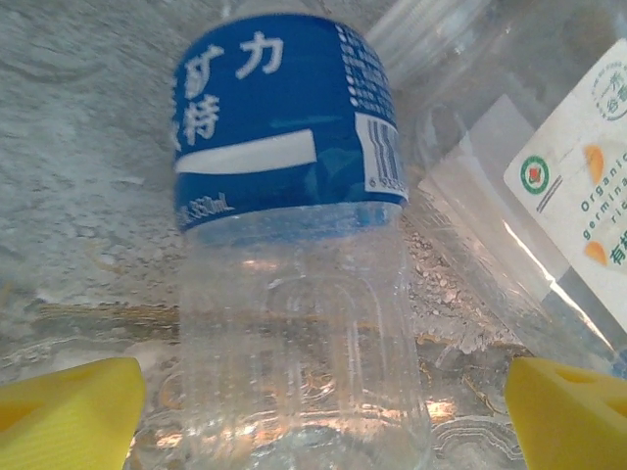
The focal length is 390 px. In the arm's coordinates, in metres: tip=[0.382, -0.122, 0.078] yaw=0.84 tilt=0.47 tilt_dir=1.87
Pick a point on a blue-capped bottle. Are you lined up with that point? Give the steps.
Blue-capped bottle: pixel (281, 66)
Going straight down, the gripper lands at: (285, 318)
Offset right in the picture ≈ -0.010 m
Offset up in the picture ≈ 0.073 m
Picture right, in the arm's axes = (cos(yaw), sin(yaw)) = (cos(0.84), sin(0.84)) = (0.667, 0.745)
Picture up, in the arm's axes = (-sin(yaw), cos(yaw)) = (-0.745, 0.667)
Move = offset right × picture right + offset up × picture up = -0.010 × (0.667, 0.745) + 0.073 × (-0.745, 0.667) = (-0.061, 0.041) m
New position = tip + move = (0.382, -0.122) + (-0.061, 0.041) = (0.321, -0.081) m
Distance to move = √((-0.061)² + 0.041²) = 0.073 m
Lined up (within 0.02 m)? 0.073 ≥ 0.02, so no
